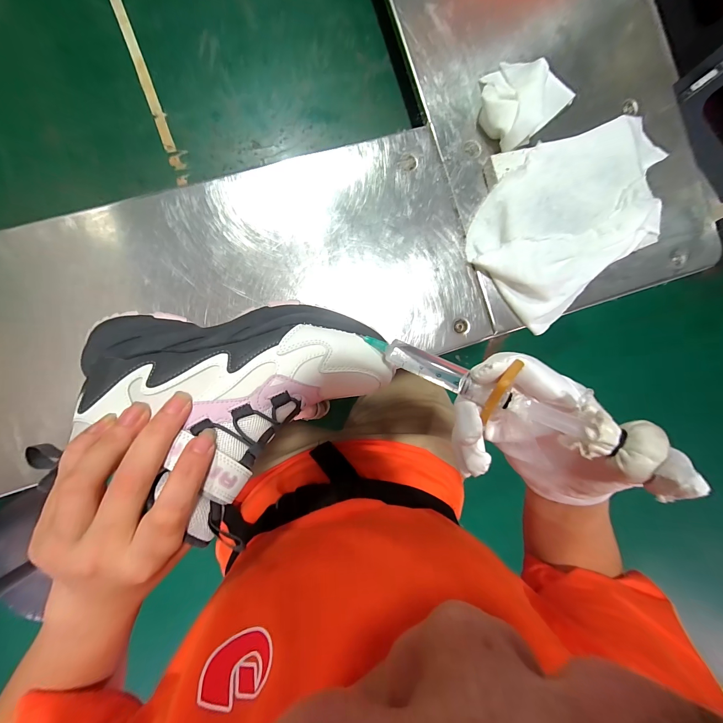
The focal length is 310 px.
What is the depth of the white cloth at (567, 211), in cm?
32.6
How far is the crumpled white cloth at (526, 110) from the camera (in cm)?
32.1
